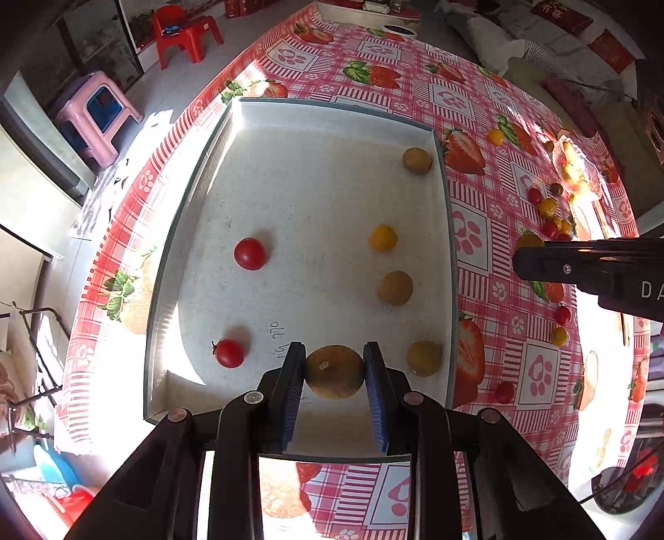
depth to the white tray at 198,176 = 0.176m
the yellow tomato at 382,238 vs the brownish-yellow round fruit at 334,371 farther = The yellow tomato
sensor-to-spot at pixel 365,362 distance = 0.107m
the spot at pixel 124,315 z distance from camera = 0.156m
